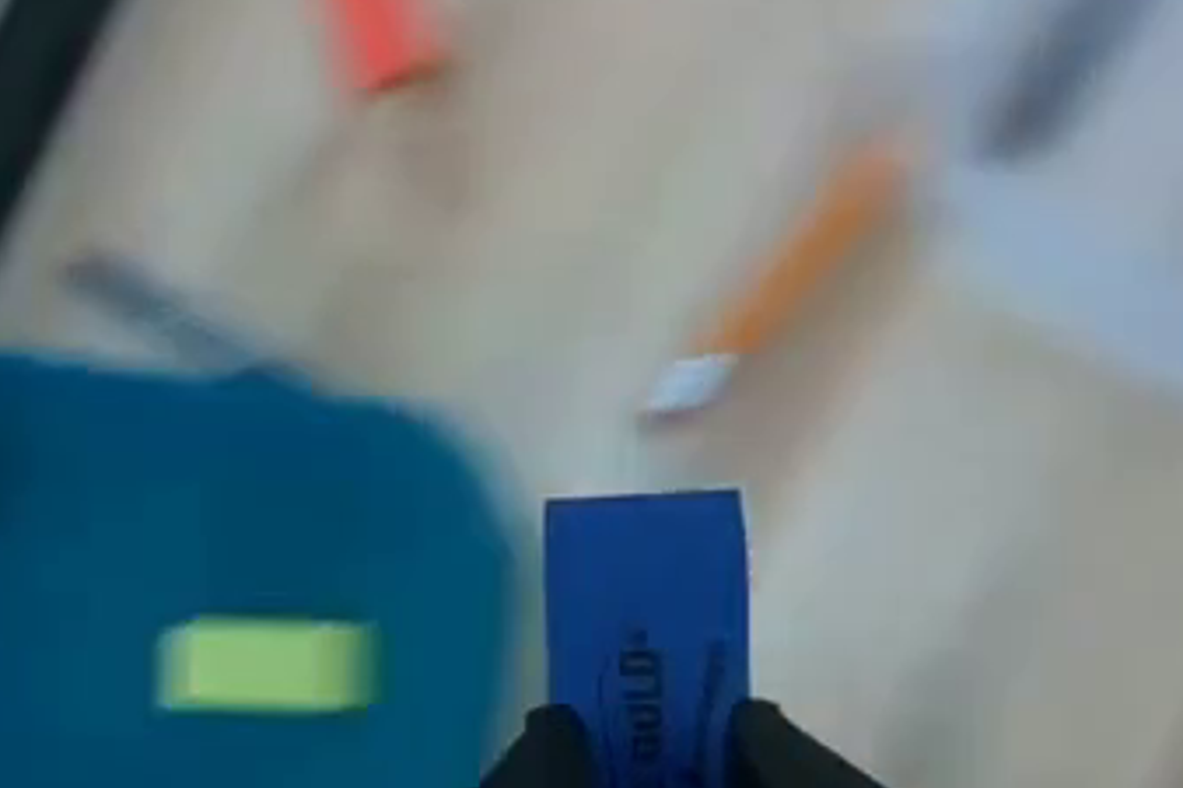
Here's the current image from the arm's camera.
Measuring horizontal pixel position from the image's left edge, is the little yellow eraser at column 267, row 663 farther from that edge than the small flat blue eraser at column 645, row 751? no
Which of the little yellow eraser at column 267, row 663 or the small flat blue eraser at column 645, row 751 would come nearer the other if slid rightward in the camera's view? the little yellow eraser
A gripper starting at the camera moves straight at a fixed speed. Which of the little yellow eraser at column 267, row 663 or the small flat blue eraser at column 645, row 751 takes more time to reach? the little yellow eraser
